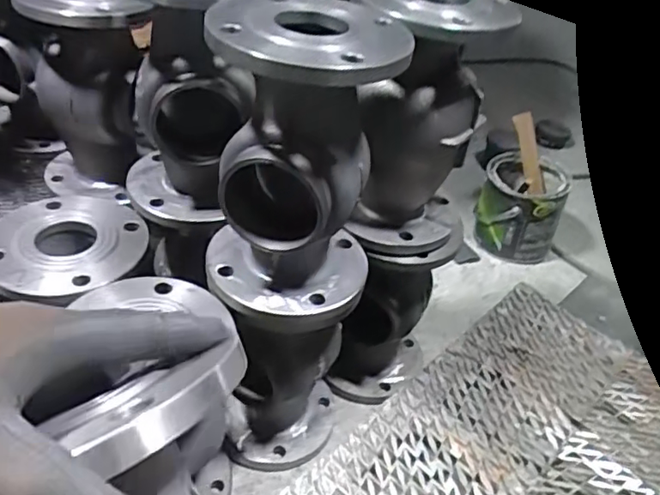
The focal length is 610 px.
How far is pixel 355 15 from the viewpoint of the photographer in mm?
547

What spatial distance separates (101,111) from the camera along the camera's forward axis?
0.826 metres

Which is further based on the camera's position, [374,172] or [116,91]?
[116,91]

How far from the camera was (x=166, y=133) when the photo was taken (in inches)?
28.09

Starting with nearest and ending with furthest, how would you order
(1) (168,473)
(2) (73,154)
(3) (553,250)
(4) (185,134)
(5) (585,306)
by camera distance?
(1) (168,473), (4) (185,134), (2) (73,154), (5) (585,306), (3) (553,250)

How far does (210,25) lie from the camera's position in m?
0.519

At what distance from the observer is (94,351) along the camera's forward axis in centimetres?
26.0

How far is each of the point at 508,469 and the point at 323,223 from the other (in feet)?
1.032

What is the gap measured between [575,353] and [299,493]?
400 mm

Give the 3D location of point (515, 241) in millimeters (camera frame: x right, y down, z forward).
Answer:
(367, -12, 1204)

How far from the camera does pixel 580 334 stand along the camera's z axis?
2.599 feet

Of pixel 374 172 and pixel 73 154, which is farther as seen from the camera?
pixel 73 154

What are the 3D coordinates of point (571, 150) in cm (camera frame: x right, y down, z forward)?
(66.4, -26.7, 167.4)

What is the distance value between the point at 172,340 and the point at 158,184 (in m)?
0.514

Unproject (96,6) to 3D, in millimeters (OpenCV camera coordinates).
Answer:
(-284, -293, 740)

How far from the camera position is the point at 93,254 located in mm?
683

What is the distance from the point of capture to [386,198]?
0.722 metres

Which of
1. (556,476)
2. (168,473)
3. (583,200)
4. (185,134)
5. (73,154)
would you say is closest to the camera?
(168,473)

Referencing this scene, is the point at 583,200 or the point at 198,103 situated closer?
the point at 198,103

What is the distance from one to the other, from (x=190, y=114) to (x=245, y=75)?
7.5 centimetres

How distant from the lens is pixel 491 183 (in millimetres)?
1179

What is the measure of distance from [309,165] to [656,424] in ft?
1.647

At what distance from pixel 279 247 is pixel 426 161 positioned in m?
0.208
